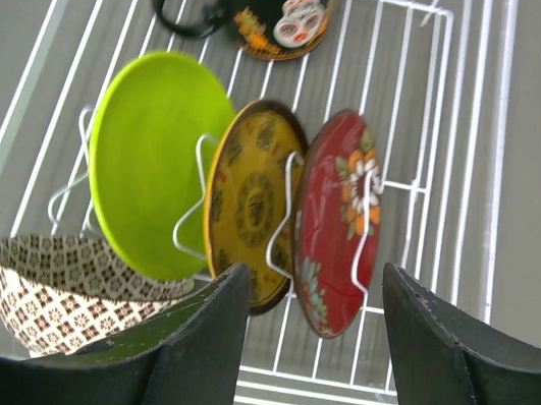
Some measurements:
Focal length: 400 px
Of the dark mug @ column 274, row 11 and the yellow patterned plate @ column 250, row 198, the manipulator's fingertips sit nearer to the yellow patterned plate.
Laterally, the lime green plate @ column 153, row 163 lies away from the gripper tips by ten centimetres to the left.
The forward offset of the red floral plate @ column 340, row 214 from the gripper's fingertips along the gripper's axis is ten centimetres.
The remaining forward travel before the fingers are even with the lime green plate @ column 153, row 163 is ten centimetres.
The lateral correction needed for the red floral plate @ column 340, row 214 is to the right.
